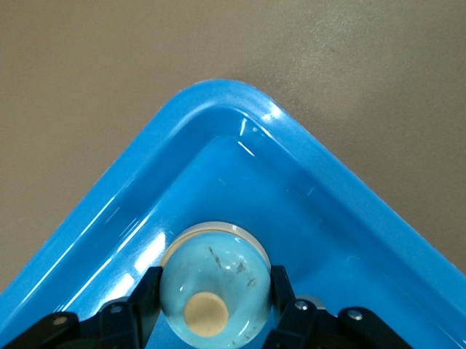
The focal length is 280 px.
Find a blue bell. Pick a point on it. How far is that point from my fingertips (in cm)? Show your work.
Where the fingertips would meet: pixel (216, 278), depth: about 16.4 cm
Blue bell: pixel (215, 287), depth: about 12.6 cm
Forward = object depth - fingertip depth = 12.6 - 16.4 = -3.8 cm
Right of the fingertips: about 0.2 cm
Down from the fingertips: about -1.0 cm
Straight-line distance = sqrt(forward^2 + right^2 + down^2) = sqrt((-3.8)^2 + 0.2^2 + (-1.0)^2) = 3.9 cm
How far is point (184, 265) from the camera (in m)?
0.13
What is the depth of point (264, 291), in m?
0.13
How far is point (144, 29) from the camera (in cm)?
17.0
